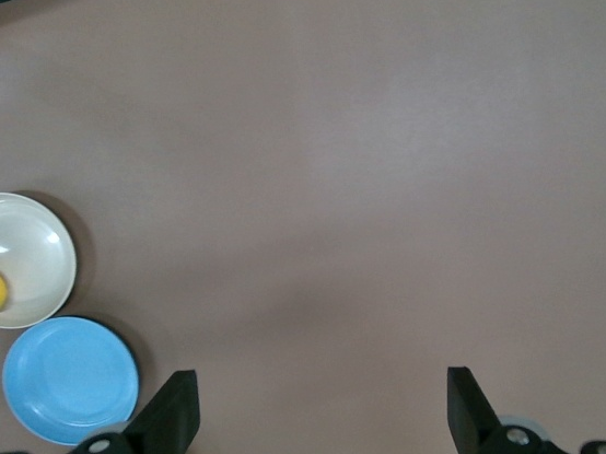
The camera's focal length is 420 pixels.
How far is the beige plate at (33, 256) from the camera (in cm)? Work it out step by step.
Real size ≈ 17.8 cm
Edges: (38, 202), (38, 323)
Apparent size = 323 - 202 = 121 px
Depth = focal length * real size / apparent size = 420 * 17.8 / 121 = 61.8 cm
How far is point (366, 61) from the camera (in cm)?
59.4
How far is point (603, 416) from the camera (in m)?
0.642
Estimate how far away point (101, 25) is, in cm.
59.5
